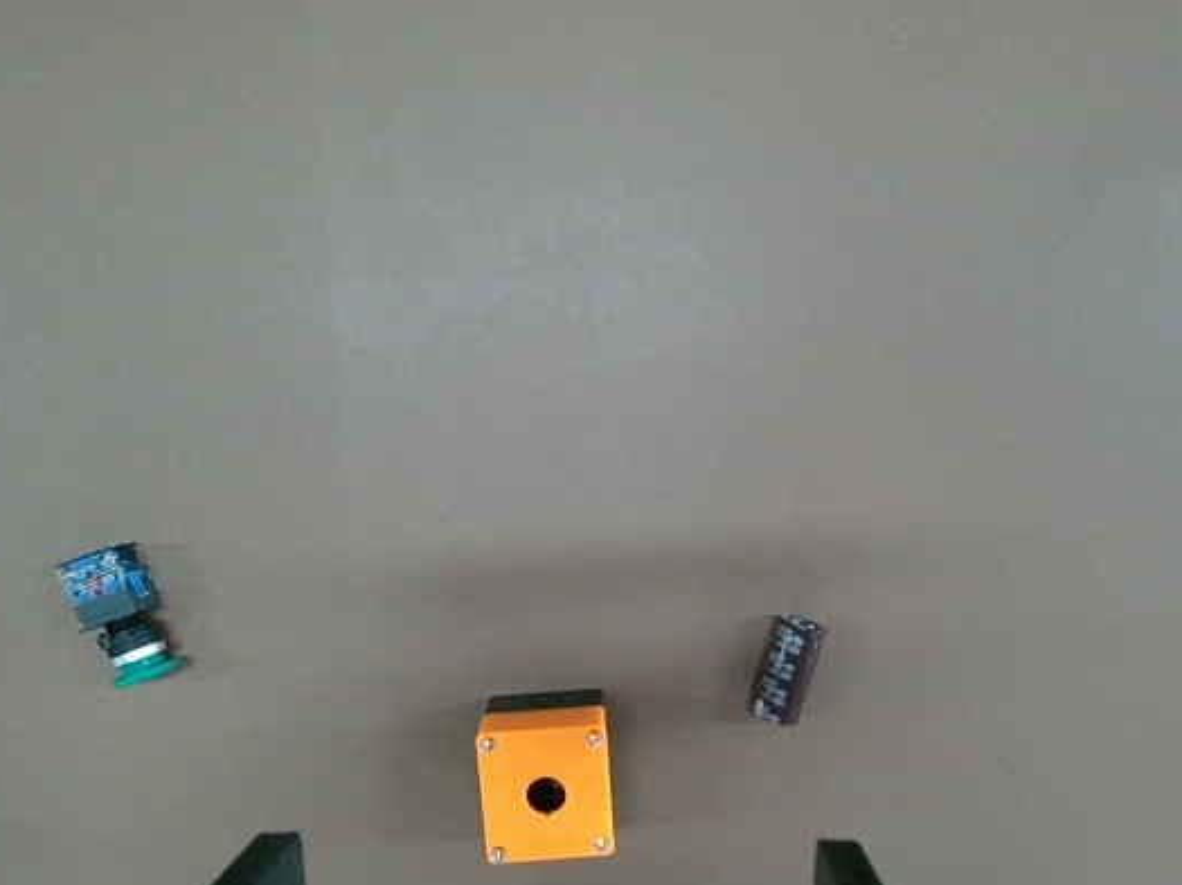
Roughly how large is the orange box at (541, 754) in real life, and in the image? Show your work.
Physical size ≈ 9.4 cm
Endpoints: (538, 695), (549, 859)
Size in the image = √((549 − 538)² + (859 − 695)²) = 164 px
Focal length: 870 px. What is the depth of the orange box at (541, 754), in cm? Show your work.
Distance from the camera = focal length × physical size / size in the image = 870 × 9.4 / 164 = 49.9 cm
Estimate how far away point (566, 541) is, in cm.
52.4
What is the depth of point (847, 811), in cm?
56.4
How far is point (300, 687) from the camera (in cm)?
53.2
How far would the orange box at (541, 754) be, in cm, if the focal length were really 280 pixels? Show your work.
Distance from the camera = focal length × physical size / size in the image = 280 × 9.4 / 164 = 16.0 cm
